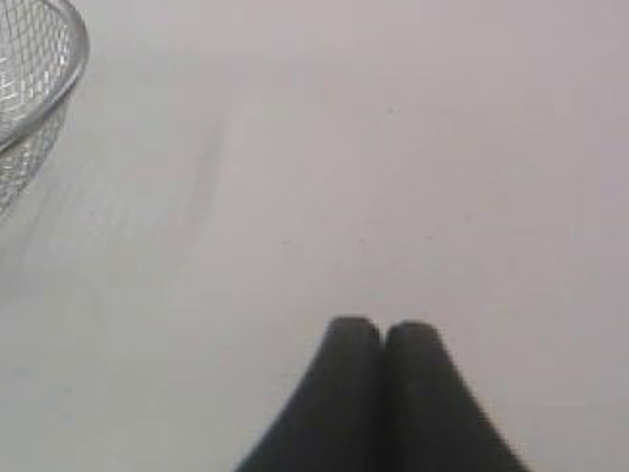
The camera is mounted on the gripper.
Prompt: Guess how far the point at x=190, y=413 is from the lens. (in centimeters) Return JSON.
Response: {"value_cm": 30.7}

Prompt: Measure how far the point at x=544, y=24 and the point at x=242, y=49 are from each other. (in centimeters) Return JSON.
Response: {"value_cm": 15.1}

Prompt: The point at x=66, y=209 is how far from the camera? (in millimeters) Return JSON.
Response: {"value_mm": 389}

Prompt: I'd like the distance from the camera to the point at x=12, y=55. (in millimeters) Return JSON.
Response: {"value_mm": 433}

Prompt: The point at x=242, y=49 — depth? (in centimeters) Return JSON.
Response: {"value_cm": 46.8}

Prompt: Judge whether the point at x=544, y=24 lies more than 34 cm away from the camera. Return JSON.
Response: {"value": true}

